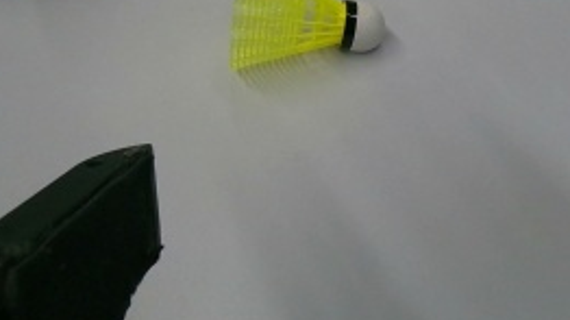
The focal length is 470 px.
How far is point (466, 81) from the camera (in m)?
0.246
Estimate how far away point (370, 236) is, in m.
0.200
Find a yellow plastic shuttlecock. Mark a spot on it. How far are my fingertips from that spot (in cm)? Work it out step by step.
Where the fingertips would meet: pixel (378, 151), depth ≈ 11.2 cm
Yellow plastic shuttlecock: pixel (292, 20), depth ≈ 24.2 cm
Forward = object depth - fingertip depth = 24.2 - 11.2 = 13.0 cm
Right of the fingertips ≈ -3.3 cm
Down from the fingertips ≈ -5.9 cm
Straight-line distance = sqrt(forward^2 + right^2 + down^2) = sqrt(13.0^2 + (-3.3)^2 + (-5.9)^2) = 14.7 cm
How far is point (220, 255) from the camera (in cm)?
20.0
